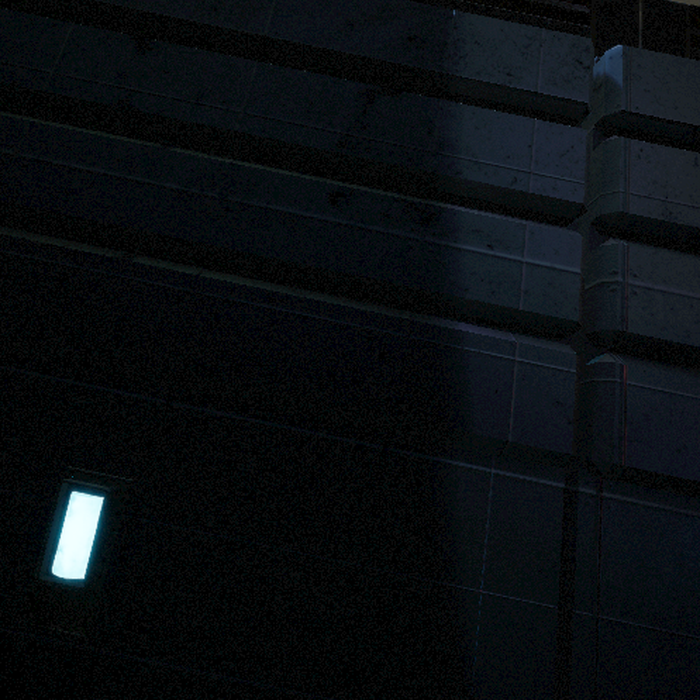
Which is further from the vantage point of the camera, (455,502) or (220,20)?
(220,20)

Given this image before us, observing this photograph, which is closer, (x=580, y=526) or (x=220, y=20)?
(x=580, y=526)

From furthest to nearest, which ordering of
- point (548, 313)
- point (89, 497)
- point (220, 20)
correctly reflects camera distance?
point (220, 20) > point (548, 313) > point (89, 497)

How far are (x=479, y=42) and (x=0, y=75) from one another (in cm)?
382

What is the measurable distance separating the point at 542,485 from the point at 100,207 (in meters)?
3.63

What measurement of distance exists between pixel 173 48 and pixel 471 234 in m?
2.76

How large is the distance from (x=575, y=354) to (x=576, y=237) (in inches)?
35.4

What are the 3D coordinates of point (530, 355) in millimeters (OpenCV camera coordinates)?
(1218, 32, 3204)

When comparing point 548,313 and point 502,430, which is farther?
point 548,313

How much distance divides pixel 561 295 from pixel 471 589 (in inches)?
81.9

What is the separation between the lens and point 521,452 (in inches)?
122

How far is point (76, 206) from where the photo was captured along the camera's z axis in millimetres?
3002

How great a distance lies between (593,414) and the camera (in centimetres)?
326

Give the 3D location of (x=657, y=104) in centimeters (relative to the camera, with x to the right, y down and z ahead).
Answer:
(250, -202, 386)

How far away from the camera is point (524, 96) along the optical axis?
3.75 m

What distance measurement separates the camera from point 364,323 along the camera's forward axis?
310 centimetres

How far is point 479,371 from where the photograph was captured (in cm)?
313

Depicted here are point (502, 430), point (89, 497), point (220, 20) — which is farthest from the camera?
point (220, 20)

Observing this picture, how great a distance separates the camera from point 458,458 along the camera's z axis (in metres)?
3.19

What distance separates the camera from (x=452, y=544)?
306 cm

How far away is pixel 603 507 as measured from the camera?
3255 millimetres

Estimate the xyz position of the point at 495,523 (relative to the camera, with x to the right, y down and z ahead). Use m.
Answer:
(0.95, 1.14, 3.13)

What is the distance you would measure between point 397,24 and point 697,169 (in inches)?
105
